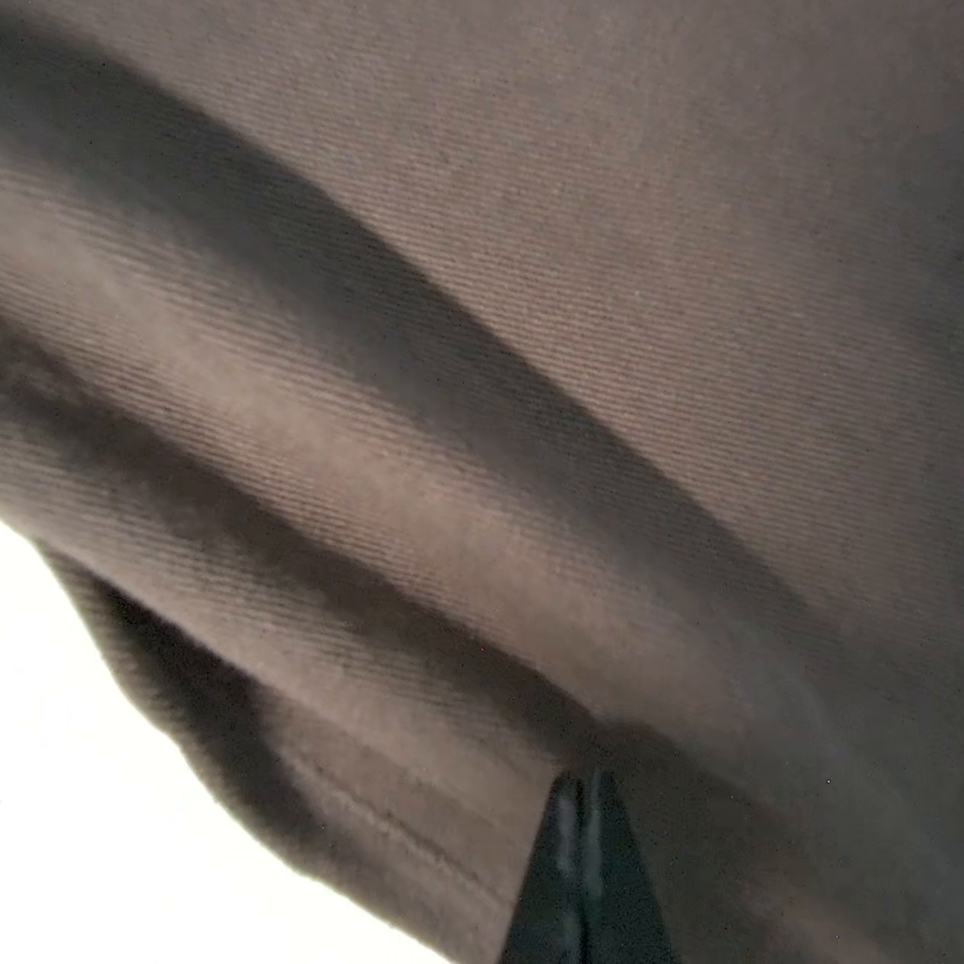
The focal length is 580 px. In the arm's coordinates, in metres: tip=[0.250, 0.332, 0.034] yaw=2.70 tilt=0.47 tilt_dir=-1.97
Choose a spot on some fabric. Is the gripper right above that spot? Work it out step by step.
Fabric: at (719, 290)
Going straight down, the gripper lands at: (565, 767)
Error right in the image ≈ 0.029 m
Error up in the image ≈ 0.080 m
Image right, in the arm's axes = (cos(yaw), sin(yaw)) = (cos(2.70), sin(2.70)) = (-0.904, 0.427)
Image up, in the arm's axes = (-sin(yaw), cos(yaw)) = (-0.427, -0.904)
Move = error right * image right + error up * image up = 0.029 * (-0.904, 0.427) + 0.080 * (-0.427, -0.904) = (-0.060, -0.060) m
Goal = tip + move = (0.250, 0.332) + (-0.060, -0.060) = (0.190, 0.272) m
Length of the move = sqrt((-0.060)^2 + (-0.060)^2) = 0.085 m
Lined up (within 0.02 m)? 0.085 >= 0.02, so no
